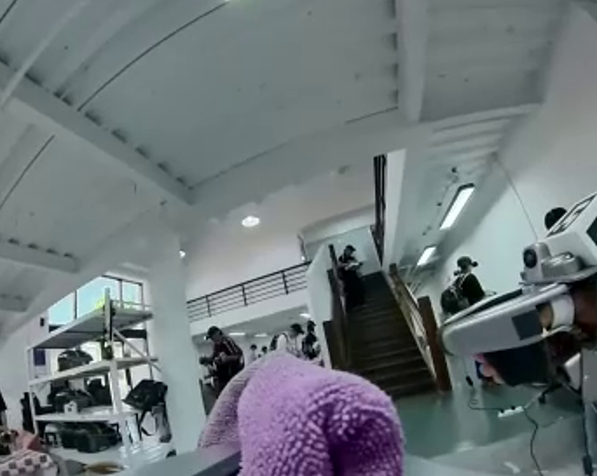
**Question:** The spot at pixel (515, 217): less than 1 metre from camera?
(A) Yes
(B) No
**Answer:** (B) No

**Question:** I'd like to know which is nearer the camera: the spot at pixel (430, 386) or the spot at pixel (192, 117).
(A) the spot at pixel (192, 117)
(B) the spot at pixel (430, 386)
**Answer:** (A) the spot at pixel (192, 117)

**Question:** How far does the spot at pixel (266, 171) lie from the point of view of this shot?
(A) 1.31 metres
(B) 2.26 metres
(C) 3.89 metres
**Answer:** (B) 2.26 metres

**Question:** Tell me which of the spot at pixel (173, 86) and the spot at pixel (362, 154) is more distant from the lens.
(A) the spot at pixel (362, 154)
(B) the spot at pixel (173, 86)
**Answer:** (A) the spot at pixel (362, 154)

**Question:** What's the length of the vector from the spot at pixel (192, 117) to the spot at pixel (266, 171)?
(A) 1.20 metres
(B) 0.72 metres
(C) 0.26 metres
(D) 0.43 metres
**Answer:** (B) 0.72 metres

